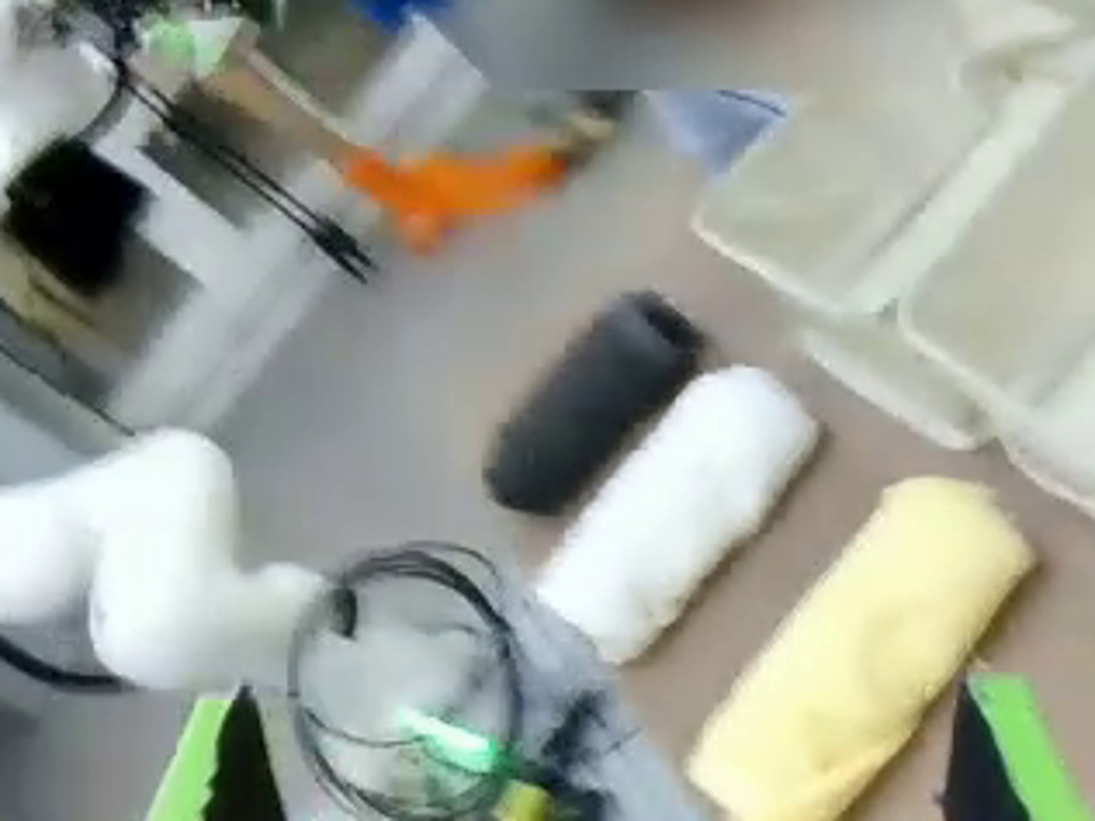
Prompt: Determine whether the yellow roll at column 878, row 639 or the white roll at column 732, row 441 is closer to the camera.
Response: The yellow roll

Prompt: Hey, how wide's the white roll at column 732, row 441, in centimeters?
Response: ~9.1 cm

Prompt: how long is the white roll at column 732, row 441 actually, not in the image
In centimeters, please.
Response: ~20.5 cm

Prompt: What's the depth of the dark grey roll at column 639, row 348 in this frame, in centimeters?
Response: ~96.6 cm

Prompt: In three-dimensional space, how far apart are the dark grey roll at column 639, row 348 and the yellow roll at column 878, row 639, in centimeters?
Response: ~39.1 cm

